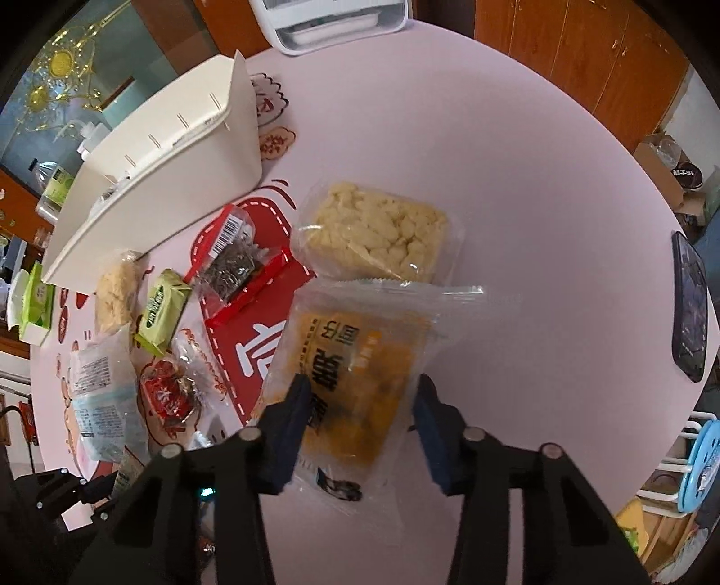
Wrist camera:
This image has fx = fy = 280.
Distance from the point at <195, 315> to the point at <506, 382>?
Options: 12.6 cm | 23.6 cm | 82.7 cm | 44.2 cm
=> 23.6 cm
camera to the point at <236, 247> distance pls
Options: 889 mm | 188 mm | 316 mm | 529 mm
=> 188 mm
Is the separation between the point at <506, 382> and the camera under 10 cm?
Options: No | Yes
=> No
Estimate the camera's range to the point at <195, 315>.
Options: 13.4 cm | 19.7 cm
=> 19.7 cm
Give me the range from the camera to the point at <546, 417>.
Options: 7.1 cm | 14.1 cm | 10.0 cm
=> 14.1 cm
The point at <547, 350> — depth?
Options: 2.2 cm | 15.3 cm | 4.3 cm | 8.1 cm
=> 15.3 cm
